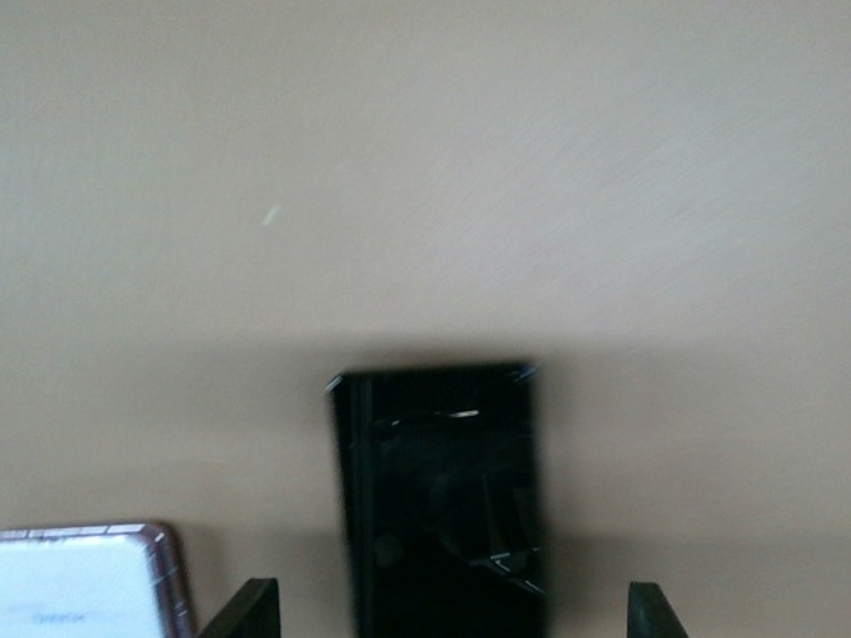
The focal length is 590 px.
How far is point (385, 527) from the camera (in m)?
0.199
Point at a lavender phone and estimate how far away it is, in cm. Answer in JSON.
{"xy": [86, 588], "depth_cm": 21.6}
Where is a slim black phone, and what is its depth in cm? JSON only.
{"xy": [442, 533], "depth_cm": 19.8}
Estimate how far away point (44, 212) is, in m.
0.204
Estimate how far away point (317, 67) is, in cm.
19.1
